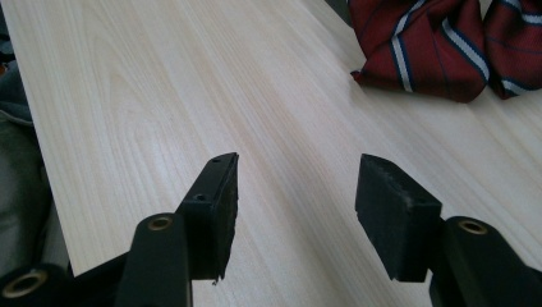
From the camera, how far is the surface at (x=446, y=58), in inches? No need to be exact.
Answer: 6 in
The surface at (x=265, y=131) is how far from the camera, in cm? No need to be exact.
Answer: 18 cm
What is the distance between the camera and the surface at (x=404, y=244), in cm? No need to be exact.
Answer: 7 cm
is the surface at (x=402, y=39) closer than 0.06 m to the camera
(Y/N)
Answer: N
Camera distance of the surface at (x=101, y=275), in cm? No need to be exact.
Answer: 6 cm
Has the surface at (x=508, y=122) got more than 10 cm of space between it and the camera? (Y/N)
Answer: Y
